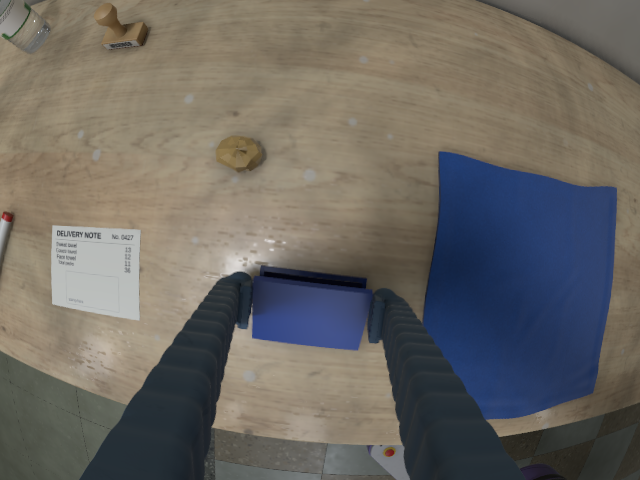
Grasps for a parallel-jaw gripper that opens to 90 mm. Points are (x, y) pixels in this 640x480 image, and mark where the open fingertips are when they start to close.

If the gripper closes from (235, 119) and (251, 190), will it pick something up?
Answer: Yes

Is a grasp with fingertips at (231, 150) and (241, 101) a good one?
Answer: No

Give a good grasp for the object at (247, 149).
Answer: [[235, 182], [245, 130]]

